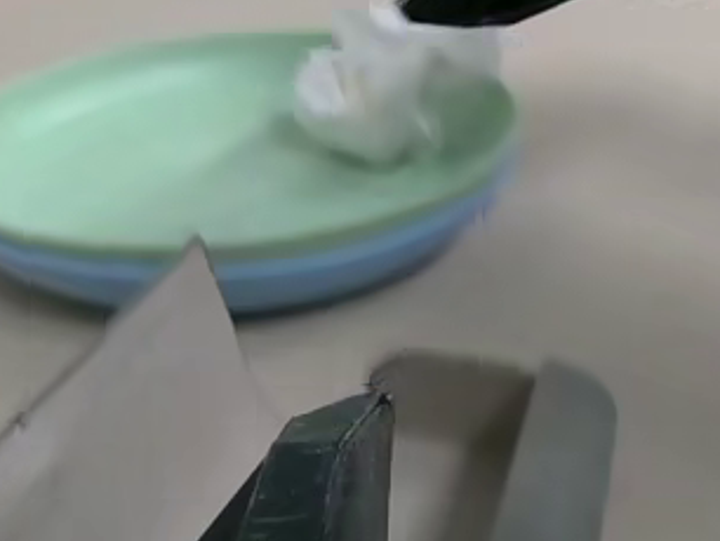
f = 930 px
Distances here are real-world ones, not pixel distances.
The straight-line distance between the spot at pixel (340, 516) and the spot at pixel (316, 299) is 19.5 cm.
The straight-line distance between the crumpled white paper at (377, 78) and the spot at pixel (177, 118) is 9.8 cm.
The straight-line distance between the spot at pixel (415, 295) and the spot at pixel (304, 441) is 19.0 cm.
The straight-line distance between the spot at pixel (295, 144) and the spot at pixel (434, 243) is 10.1 cm.
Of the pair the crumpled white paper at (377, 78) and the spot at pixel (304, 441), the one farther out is the crumpled white paper at (377, 78).
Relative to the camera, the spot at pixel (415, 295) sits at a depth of 27.1 cm.
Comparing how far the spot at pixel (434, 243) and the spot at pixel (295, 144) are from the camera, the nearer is the spot at pixel (434, 243).
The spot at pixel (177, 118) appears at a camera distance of 38.1 cm.
